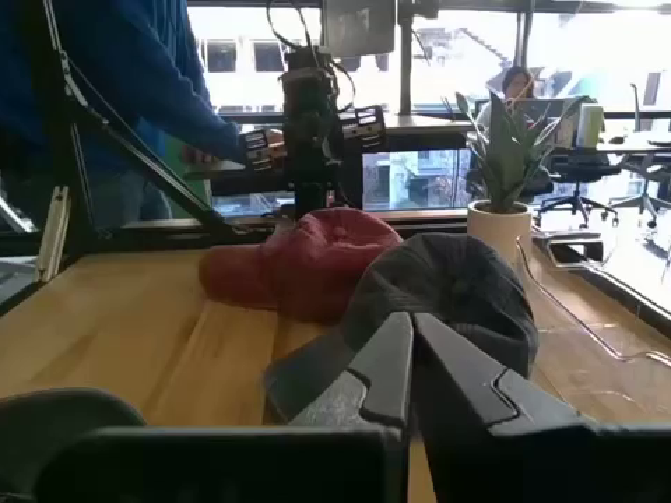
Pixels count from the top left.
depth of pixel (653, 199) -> About 339.7 cm
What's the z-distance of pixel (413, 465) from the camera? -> About 30.7 cm
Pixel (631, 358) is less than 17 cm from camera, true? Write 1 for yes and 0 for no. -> 0
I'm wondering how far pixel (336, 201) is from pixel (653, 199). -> About 366.7 cm
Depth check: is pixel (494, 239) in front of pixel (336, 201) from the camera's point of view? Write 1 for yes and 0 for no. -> 1
